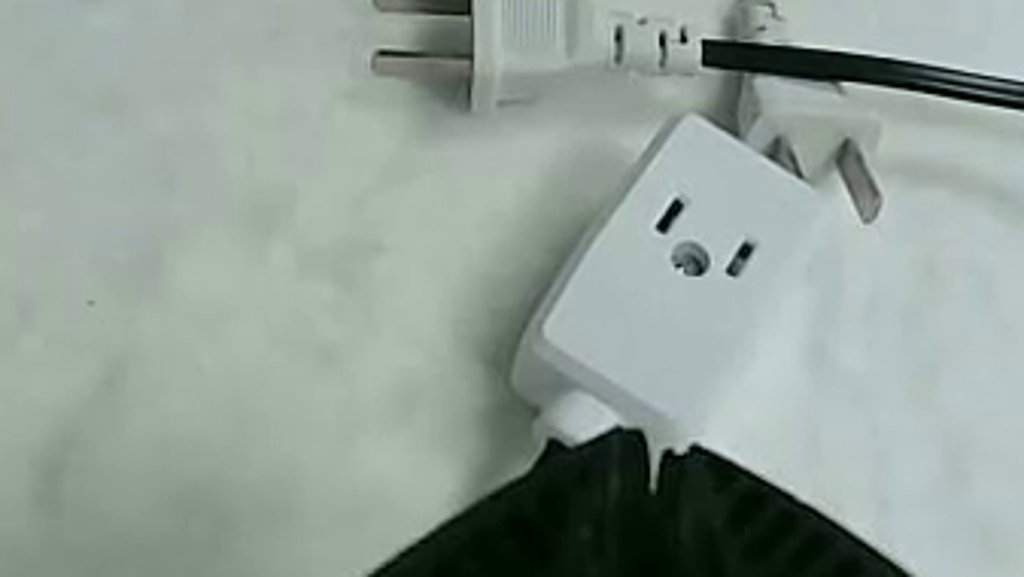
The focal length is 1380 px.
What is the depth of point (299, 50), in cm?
24.1
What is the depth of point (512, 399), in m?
0.223
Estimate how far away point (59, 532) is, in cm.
19.2
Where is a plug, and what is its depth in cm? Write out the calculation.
Position in the image: (642, 335)
Edge pixels: (581, 247), (745, 356)
Span in pixels = √((745 − 581)² + (356 − 247)²) = 197 px
Physical span ≈ 3.1 cm
Depth = focal length × physical span / span in pixels = 1380 × 3.1 / 197 = 21.7 cm
